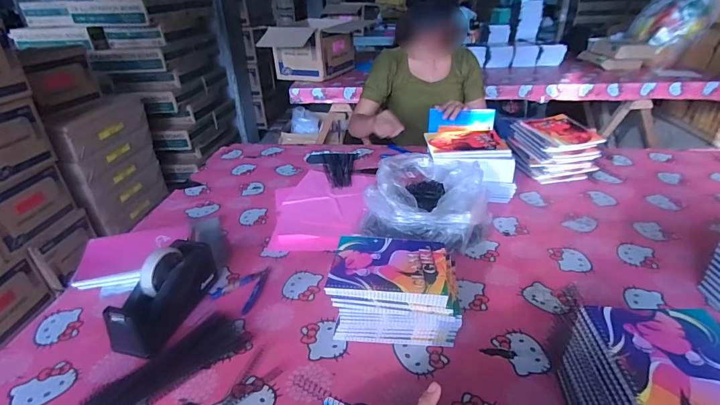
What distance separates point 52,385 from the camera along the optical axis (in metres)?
0.586

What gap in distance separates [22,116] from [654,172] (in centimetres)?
252.0

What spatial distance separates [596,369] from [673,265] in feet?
1.588

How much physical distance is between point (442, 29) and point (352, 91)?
102.0 cm

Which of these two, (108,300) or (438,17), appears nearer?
(108,300)

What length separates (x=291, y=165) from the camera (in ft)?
4.163

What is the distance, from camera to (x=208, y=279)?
2.501 feet

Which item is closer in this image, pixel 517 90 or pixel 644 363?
pixel 644 363

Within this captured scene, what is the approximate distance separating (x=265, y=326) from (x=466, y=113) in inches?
35.28

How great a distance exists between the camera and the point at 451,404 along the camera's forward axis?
53.9 centimetres

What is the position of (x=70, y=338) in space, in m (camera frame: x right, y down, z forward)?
(-0.512, 0.241, 0.672)

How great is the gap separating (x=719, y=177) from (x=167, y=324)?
4.885 ft

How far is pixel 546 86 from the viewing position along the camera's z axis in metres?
2.206

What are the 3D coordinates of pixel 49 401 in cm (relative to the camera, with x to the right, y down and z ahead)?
(-46.3, 29.7, 56.7)

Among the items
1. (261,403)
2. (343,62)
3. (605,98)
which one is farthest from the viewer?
(343,62)

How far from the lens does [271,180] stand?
118.8cm

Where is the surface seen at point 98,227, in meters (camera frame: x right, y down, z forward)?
(-1.549, 0.149, 2.253)

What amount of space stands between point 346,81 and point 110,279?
1.893 m

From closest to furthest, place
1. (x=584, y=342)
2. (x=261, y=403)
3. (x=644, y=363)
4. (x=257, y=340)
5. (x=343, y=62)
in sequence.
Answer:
(x=644, y=363) < (x=584, y=342) < (x=261, y=403) < (x=257, y=340) < (x=343, y=62)

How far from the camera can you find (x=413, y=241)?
721mm

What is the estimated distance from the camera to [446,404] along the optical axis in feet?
1.765

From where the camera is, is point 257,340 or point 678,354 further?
point 257,340

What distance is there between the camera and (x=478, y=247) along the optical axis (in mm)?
846
